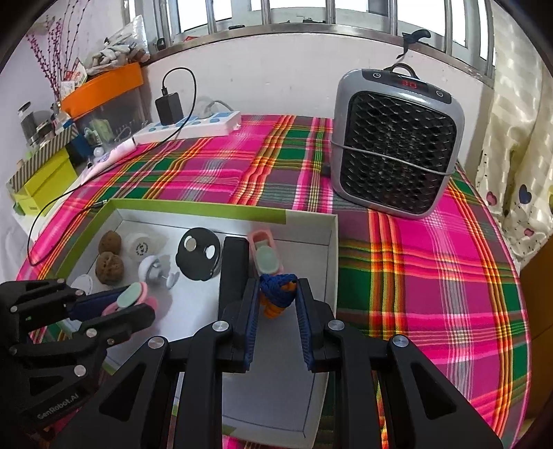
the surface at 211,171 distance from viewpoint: 26 cm
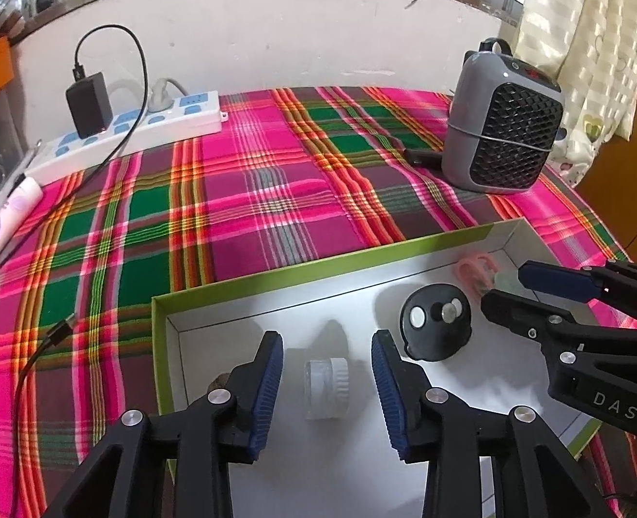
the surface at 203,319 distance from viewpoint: 14 cm
